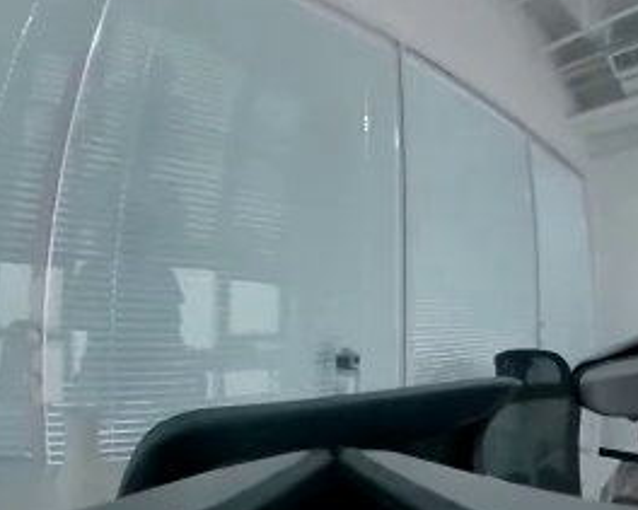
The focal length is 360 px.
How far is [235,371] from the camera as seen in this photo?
90.3 centimetres

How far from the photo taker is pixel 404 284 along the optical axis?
128.3cm

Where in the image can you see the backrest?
(317,419)

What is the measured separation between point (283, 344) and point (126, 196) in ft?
1.83

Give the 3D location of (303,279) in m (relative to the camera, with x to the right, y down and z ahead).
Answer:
(-0.046, 0.070, 1.058)

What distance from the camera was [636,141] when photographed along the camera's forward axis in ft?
8.11

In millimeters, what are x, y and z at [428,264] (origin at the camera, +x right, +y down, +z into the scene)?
(426, 34, 1372)

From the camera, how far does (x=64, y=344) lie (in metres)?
0.70

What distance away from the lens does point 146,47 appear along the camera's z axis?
2.943 ft

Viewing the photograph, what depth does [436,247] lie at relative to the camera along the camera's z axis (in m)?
1.41

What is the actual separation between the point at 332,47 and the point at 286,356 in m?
1.09

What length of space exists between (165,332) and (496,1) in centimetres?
287.3

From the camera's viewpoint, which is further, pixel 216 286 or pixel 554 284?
pixel 554 284

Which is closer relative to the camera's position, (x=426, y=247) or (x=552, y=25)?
(x=426, y=247)

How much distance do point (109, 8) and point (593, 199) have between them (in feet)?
11.42

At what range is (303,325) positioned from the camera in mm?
1035

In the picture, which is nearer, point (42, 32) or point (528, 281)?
point (42, 32)

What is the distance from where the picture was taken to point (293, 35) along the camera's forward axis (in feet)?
3.85
